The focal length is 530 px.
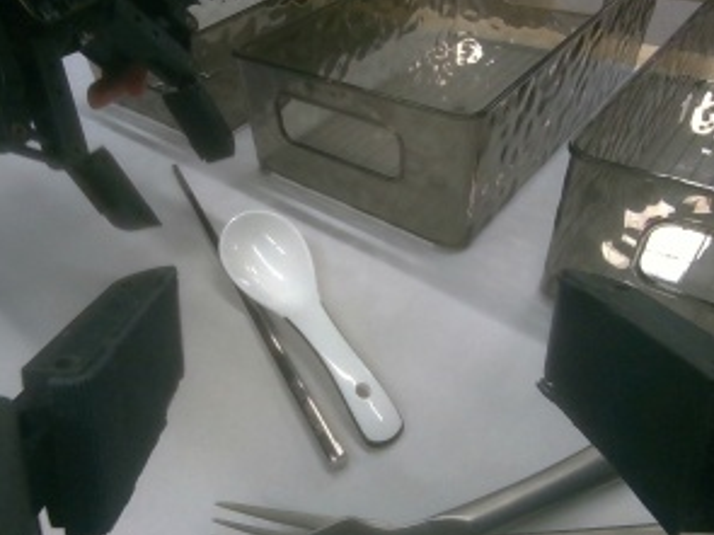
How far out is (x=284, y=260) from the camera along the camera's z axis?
270 mm

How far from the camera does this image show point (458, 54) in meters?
0.441

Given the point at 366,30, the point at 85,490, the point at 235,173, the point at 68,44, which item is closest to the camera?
the point at 85,490

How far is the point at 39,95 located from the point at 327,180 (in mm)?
150

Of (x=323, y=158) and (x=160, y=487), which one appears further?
(x=323, y=158)

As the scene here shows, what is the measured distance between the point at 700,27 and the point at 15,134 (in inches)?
13.94

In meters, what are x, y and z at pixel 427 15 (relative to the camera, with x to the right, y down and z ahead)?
(0.056, -0.202, 0.425)

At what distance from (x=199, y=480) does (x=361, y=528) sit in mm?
62

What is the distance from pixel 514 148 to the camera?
267mm

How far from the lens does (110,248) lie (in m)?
0.290

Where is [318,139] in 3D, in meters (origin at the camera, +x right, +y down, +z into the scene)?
(-0.024, -0.078, 0.321)

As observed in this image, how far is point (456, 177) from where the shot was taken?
24.1 centimetres

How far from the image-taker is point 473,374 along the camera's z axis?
220mm

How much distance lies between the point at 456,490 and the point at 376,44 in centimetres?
31.6

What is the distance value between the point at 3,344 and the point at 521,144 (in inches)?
10.83

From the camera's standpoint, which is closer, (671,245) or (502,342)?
(502,342)

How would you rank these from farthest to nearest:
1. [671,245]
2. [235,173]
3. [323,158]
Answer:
[235,173] → [323,158] → [671,245]

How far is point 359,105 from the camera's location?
24.8cm

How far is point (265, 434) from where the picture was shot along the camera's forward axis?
0.203 m

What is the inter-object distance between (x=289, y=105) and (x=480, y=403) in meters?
0.181

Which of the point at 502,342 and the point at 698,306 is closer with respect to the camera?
the point at 698,306

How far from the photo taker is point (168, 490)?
0.619 ft

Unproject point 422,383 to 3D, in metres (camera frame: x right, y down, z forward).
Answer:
(0.026, 0.047, 0.218)
